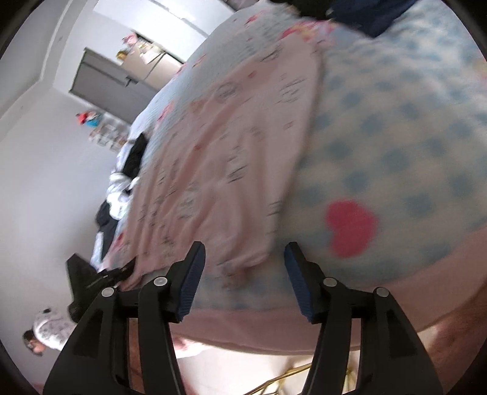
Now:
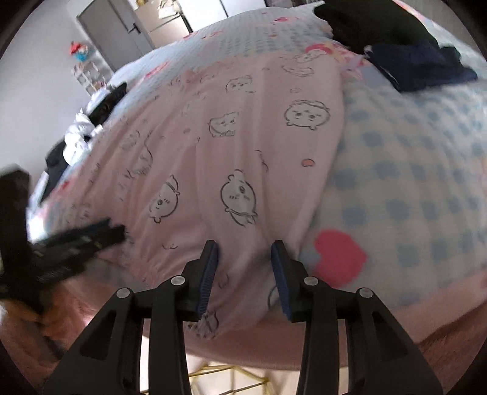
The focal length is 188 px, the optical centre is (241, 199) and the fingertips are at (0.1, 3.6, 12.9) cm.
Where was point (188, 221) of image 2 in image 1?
[214, 219]
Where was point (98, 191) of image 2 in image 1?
[147, 226]
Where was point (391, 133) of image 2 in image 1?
[372, 83]
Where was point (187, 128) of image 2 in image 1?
[201, 147]
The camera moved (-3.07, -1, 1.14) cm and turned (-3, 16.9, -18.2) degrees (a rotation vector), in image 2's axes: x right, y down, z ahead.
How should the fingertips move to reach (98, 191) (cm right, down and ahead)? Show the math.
In image 1: (147, 226)
Lens distortion: too large to triangulate
Depth by eye: about 19.6 cm
Right of the camera: about -19.0 cm
Down from the camera: about -1.0 cm
From the fingertips = (right, down, depth) - fingertips = (-19.0, -1.0, 19.6) - (0.1, 3.6, 12.9) = (-19.1, -4.6, 6.7) cm
If I closed now, would that point be between the fingertips? no
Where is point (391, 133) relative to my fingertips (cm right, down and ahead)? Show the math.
In image 1: (372, 83)
Lens distortion: large, but it has little effect on this depth
Corrected for the turn = (372, 83) rotated by (3, -16.9, 18.2) degrees = (330, 122)
Disparity in x = 330 - 391 = -61 px
Pixels from centre = 330 - 241 = 89 px
Depth = (focal length * move right - pixels from centre * move ahead) / disparity = (188 * (-3.07) - 89 * 1.14) / (-61) = (-577.16 - 101.46) / (-61) = -678.62 / (-61) = 11.1 cm
Right of the camera: about 12.3 cm
Down from the camera: about -5.4 cm
From the fingertips = (right, down, depth) - fingertips = (12.3, -5.4, 11.1) - (0.1, 3.6, 12.9) = (12.2, -9.0, -1.8) cm
If I closed now, would that point be between the fingertips? no
